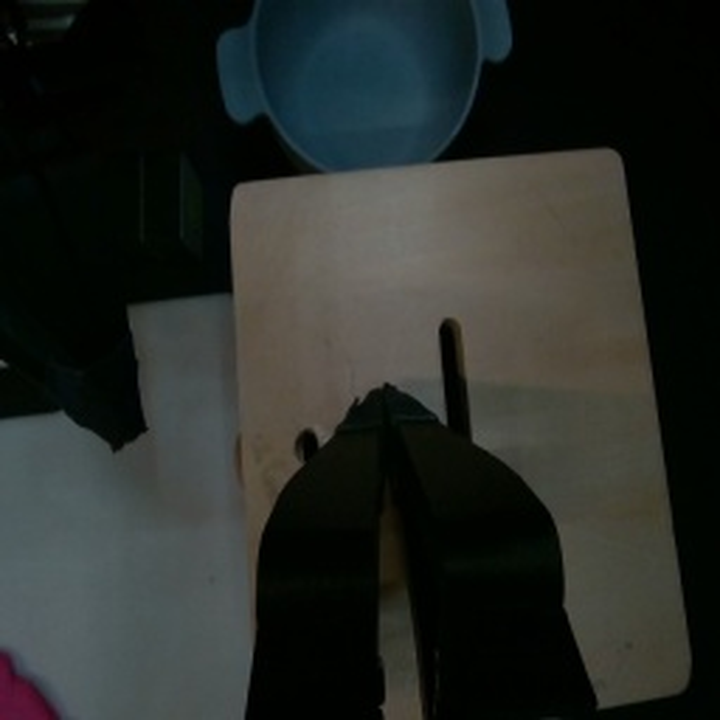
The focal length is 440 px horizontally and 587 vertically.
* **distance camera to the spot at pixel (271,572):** 72 mm
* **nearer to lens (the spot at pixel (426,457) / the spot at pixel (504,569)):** the spot at pixel (504,569)
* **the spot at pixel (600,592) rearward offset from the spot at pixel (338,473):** 46 mm
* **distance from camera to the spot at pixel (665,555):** 138 mm
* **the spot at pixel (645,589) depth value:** 137 mm
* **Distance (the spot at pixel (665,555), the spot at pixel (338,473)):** 116 mm
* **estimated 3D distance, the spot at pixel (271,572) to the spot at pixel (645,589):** 127 mm
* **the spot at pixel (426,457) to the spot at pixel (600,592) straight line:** 83 mm
